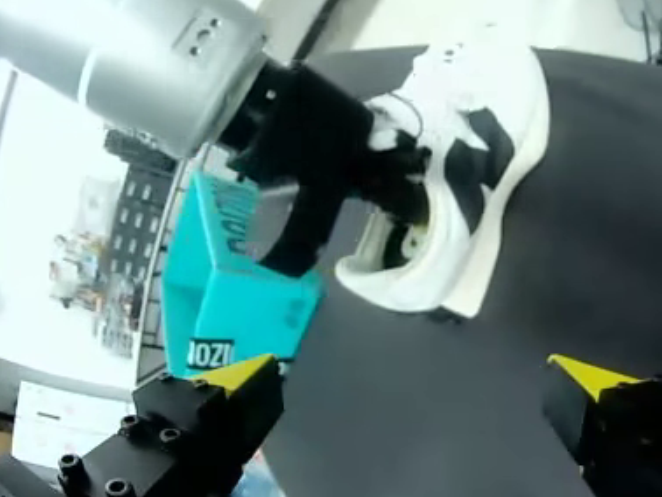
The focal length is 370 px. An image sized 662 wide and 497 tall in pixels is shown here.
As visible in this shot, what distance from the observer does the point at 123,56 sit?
0.136m

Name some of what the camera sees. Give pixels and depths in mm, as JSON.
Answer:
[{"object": "shoe", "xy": [466, 163], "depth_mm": 256}]

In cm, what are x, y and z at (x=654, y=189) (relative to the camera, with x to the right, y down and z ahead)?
(22.8, -4.0, 18.8)

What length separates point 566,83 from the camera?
26.2 cm

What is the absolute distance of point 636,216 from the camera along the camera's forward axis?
0.198 metres

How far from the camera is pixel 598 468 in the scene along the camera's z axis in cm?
5.4

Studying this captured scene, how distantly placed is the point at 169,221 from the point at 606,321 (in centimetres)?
281.0

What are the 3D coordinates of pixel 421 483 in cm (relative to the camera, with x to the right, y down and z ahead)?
(7.6, 23.8, 31.0)

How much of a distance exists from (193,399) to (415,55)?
0.516 meters

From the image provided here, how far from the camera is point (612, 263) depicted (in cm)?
21.1

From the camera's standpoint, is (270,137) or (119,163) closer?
(270,137)

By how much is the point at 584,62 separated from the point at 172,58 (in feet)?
1.087

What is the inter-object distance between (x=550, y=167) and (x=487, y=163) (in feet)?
0.203

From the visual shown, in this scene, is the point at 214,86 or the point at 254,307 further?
the point at 254,307

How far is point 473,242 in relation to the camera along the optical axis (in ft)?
0.859

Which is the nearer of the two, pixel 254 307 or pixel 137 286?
pixel 254 307

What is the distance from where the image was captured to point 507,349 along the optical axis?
272 millimetres

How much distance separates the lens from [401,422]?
35.0 cm
